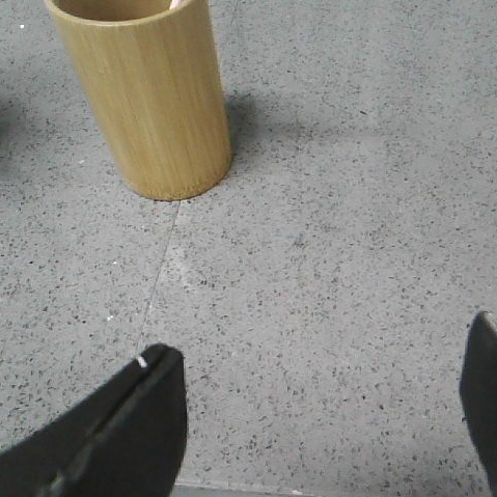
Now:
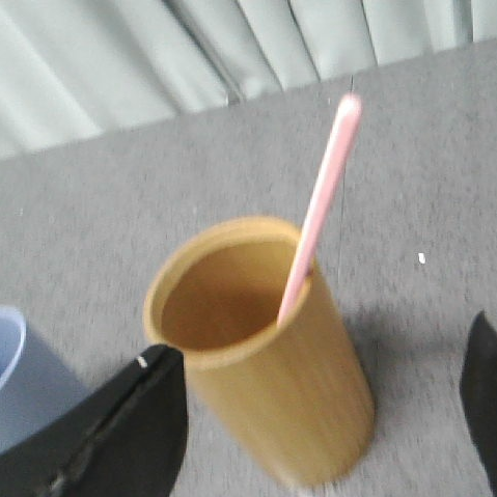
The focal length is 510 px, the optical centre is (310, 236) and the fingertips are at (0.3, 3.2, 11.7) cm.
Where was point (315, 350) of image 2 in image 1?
[192, 53]
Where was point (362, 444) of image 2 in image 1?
[217, 173]
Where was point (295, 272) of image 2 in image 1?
out of view
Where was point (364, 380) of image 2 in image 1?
[226, 121]
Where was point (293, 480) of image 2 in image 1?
[152, 175]
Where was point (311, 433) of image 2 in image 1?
[177, 135]
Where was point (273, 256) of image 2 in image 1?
out of view
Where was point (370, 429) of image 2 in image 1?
[225, 165]
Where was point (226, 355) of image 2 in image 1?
[117, 23]
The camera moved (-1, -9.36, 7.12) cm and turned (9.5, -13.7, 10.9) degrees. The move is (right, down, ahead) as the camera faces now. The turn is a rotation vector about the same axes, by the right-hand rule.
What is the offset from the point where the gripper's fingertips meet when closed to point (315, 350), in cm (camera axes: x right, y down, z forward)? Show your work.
Match in image 1: (192, 53)
Lens distortion: small
Without the rotation = (192, 53) rotated by (-9.5, 13.7, -10.9) degrees = (295, 160)
Disparity in y = 160 − 350 = -190 px
Pixels from centre = 160 − 236 = -76 px
Depth = (focal length × move down − pixels from centre × move ahead) ÷ disparity = (510 × (-9.36) − (-76) × 7.12) ÷ (-190) = (-4773.6 − (-541.12)) ÷ (-190) = -4232.48 ÷ (-190) = 22.3 cm
Right of the camera = (x − centre x) × depth ÷ focal length = (315 − 310) × 22.3 ÷ 510 = 0.2 cm
Down from the camera = (y − centre y) × depth ÷ focal length = (350 − 236) × 22.3 ÷ 510 = 5.0 cm
From the fingertips = (right, down, depth) − fingertips = (0.2, 5.0, 22.3) − (0.3, 3.2, 11.7) = (-0.1, 1.8, 10.6) cm
Would closing now pinch that exact spot? no
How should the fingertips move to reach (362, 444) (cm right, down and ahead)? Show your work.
Match in image 1: (217, 173)
Lens distortion: small
Without the rotation = (217, 173) rotated by (-9.5, 13.7, -10.9) degrees = (338, 265)
Disparity in y = 265 − 444 = -179 px
Pixels from centre = 265 − 236 = 29 px
Depth = (focal length × move down − pixels from centre × move ahead) ÷ disparity = (510 × (-9.36) − 29 × 7.12) ÷ (-179) = (-4773.6 − 206.48) ÷ (-179) = -4980.08 ÷ (-179) = 27.8 cm
Right of the camera = (x − centre x) × depth ÷ focal length = (362 − 310) × 27.8 ÷ 510 = 2.8 cm
Down from the camera = (y − centre y) × depth ÷ focal length = (444 − 236) × 27.8 ÷ 510 = 11.3 cm
From the fingertips = (right, down, depth) − fingertips = (2.8, 11.3, 27.8) − (0.3, 3.2, 11.7) = (2.5, 8.1, 16.1) cm
Would closing now pinch that exact spot? no
